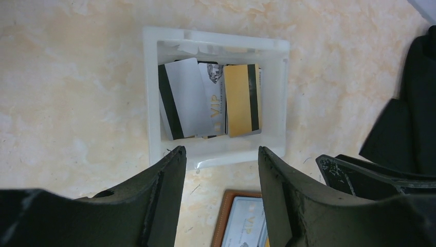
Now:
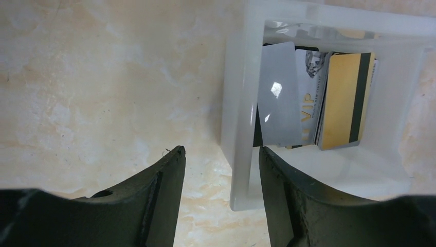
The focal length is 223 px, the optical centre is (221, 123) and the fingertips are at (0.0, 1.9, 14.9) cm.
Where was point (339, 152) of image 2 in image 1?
[246, 138]
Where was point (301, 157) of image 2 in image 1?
[216, 144]
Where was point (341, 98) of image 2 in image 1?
[238, 97]
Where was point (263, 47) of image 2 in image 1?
[173, 62]
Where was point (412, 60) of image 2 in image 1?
[280, 67]
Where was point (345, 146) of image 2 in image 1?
[250, 134]
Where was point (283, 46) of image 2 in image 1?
[188, 61]
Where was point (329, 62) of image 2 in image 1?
[224, 71]
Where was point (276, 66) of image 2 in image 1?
[185, 76]
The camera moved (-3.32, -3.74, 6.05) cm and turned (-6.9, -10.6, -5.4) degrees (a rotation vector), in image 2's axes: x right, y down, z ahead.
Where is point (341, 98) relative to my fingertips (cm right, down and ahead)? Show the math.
In image 1: (238, 97)
Lens distortion: small
With the camera's turn undone = (238, 97) rotated by (6.9, 10.6, 5.4) degrees = (285, 72)
Parallax in x = 285 − 341 = -56 px
Pixels from centre = 285 − 221 = 64 px
Depth = (focal length × move right − pixels from centre × move ahead) ÷ parallax = (223 × (-3.32) − 64 × 6.05) ÷ (-56) = (-740.36 − 387.2) ÷ (-56) = -1127.56 ÷ (-56) = 20.1 cm
Right of the camera = (x − centre x) × depth ÷ focal length = (341 − 221) × 20.1 ÷ 223 = 10.8 cm
Down from the camera = (y − centre y) × depth ÷ focal length = (98 − 123) × 20.1 ÷ 223 = -2.3 cm
From the fingertips = (right, down, depth) − fingertips = (10.8, -2.3, 20.1) − (0.0, 1.9, 14.9) = (10.8, -4.2, 5.2) cm
Is that point where the fingertips would close? no
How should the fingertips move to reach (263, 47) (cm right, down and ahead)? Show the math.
In image 1: (173, 62)
Lens distortion: small
With the camera's turn undone = (173, 62) rotated by (6.9, 10.6, 5.4) degrees = (221, 31)
Parallax in x = 221 − 263 = -42 px
Pixels from centre = 221 − 221 = 0 px
Depth = (focal length × move right − pixels from centre × move ahead) ÷ parallax = (223 × (-3.32) − 0 × 6.05) ÷ (-42) = (-740.36 − 0) ÷ (-42) = -740.36 ÷ (-42) = 17.6 cm
Right of the camera = (x − centre x) × depth ÷ focal length = (263 − 221) × 17.6 ÷ 223 = 3.3 cm
Down from the camera = (y − centre y) × depth ÷ focal length = (47 − 123) × 17.6 ÷ 223 = -6.0 cm
From the fingertips = (right, down, depth) − fingertips = (3.3, -6.0, 17.6) − (0.0, 1.9, 14.9) = (3.3, -7.9, 2.7) cm
Is that point where the fingertips would close? no
